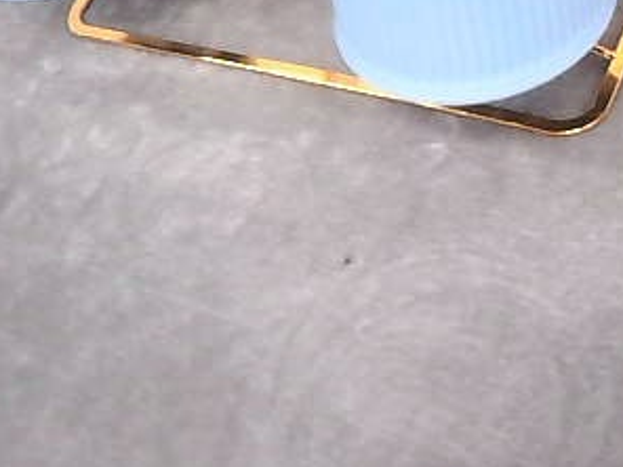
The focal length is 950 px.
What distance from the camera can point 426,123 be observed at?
316 millimetres

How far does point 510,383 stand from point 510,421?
11 mm

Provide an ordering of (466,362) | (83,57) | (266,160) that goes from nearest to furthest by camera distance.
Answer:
(466,362), (266,160), (83,57)

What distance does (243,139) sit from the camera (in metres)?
0.340

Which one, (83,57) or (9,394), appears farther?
(83,57)

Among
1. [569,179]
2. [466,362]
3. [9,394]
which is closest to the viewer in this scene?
[466,362]

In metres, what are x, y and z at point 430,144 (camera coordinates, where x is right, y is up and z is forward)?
(0.039, 0.029, 0.311)

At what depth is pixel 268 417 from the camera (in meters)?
0.273

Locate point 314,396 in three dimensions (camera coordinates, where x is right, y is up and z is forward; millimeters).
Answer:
(1, -47, 272)

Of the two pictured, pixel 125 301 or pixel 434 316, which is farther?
pixel 125 301

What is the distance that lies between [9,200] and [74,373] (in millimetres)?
86

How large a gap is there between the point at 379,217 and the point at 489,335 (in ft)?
0.188

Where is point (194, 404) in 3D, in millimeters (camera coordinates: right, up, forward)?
(-35, -51, 284)

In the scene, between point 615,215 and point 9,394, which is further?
point 9,394

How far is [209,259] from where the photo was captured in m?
0.314

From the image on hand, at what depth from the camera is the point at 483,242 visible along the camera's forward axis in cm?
28.2

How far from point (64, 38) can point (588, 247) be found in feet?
0.785

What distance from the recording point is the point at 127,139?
1.176ft

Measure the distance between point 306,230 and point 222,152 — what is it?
51 millimetres

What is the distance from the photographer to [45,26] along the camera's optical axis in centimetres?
41.4

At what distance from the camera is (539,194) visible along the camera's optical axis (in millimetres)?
285

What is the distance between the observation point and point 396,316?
278 mm

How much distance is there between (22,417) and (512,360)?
0.153m
